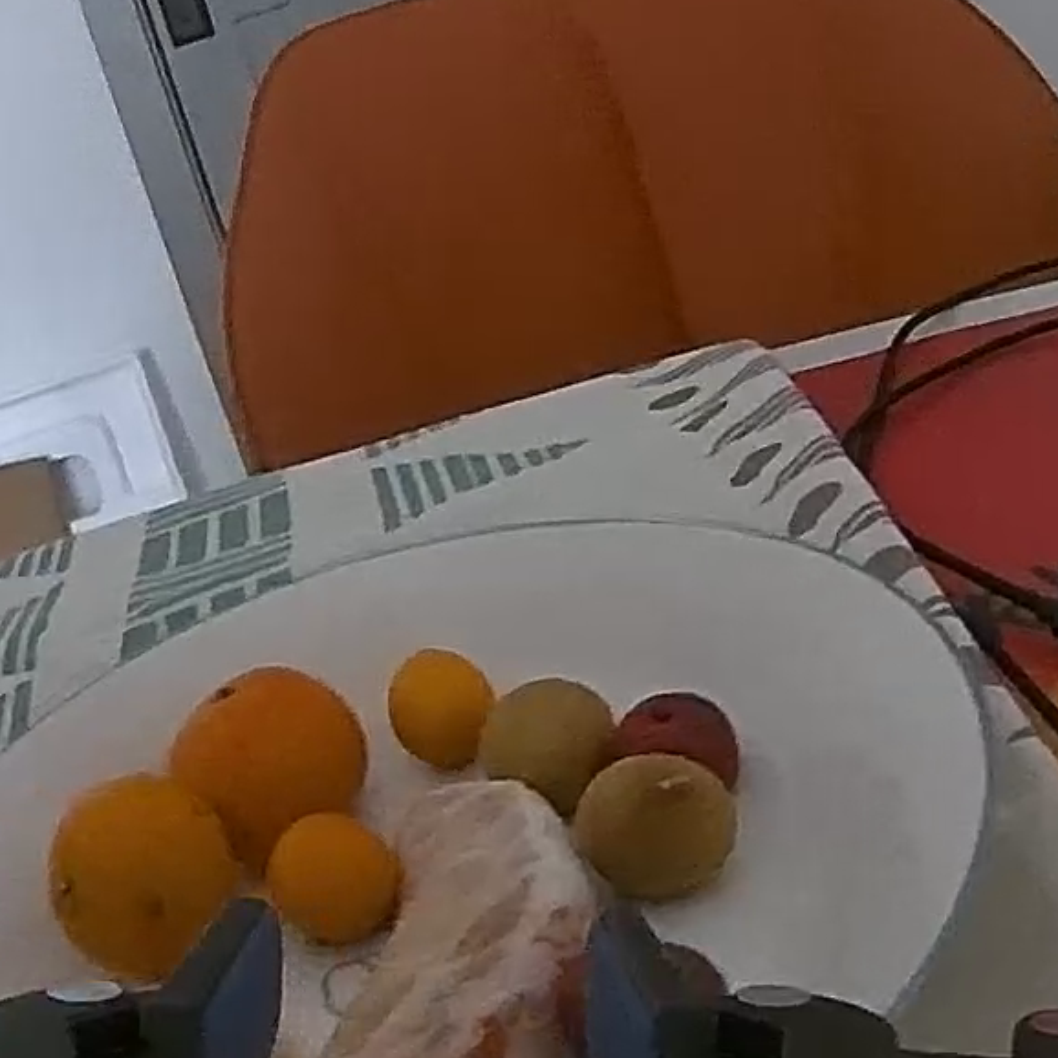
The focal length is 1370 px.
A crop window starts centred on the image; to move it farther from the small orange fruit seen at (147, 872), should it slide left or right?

right

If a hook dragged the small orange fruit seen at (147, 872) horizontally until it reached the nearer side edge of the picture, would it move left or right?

left

